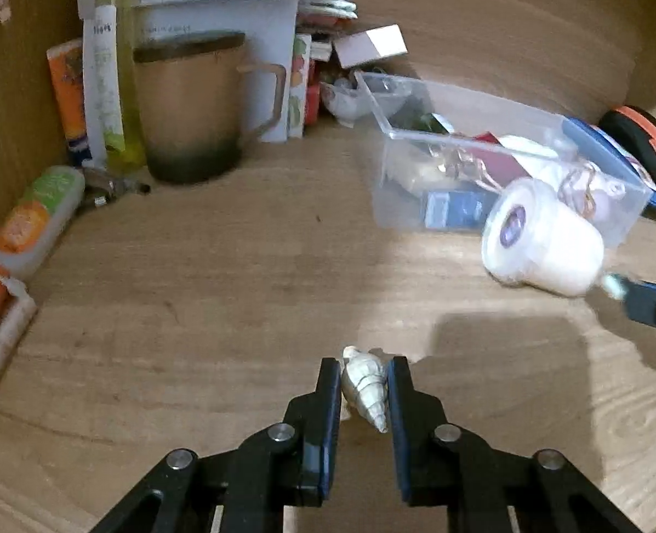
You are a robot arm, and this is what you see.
wooden desk position in the image	(202, 301)
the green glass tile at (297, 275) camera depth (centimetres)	can't see any green glass tile
